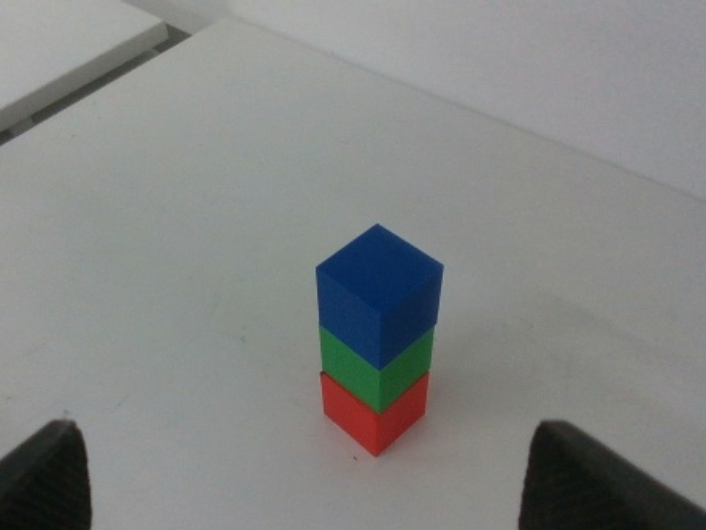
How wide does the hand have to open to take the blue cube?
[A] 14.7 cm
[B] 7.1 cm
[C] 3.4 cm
[B] 7.1 cm
